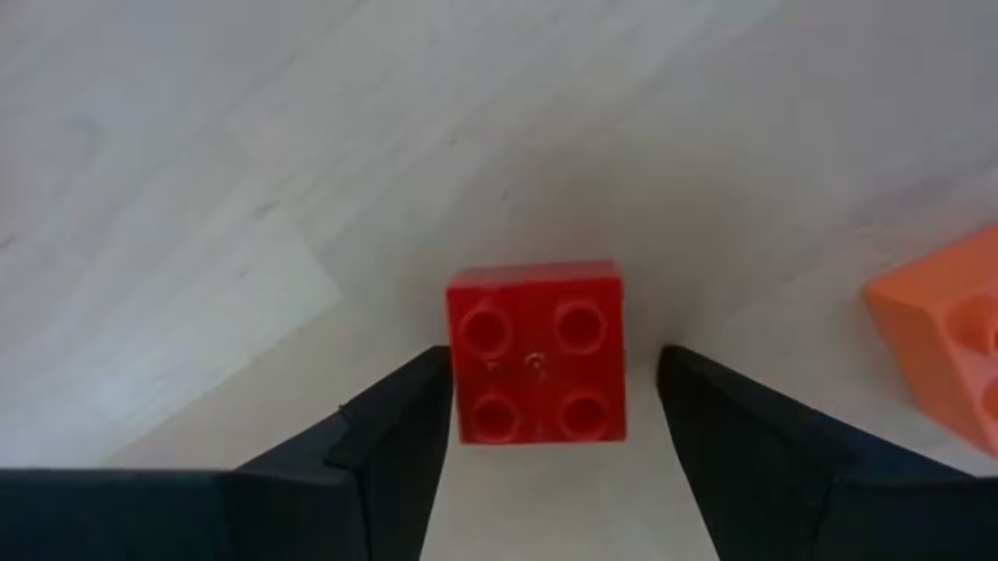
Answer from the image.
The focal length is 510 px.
[request] If this image is rotated 90 degrees clockwise, would the orange block at 947,351 end up above or below the gripper?
[a] above
[b] below
[reply] [b] below
[request] Which vertical rule-of-thirds line is the orange block at 947,351 nearer to: right or left?
[a] left
[b] right
[reply] [b] right
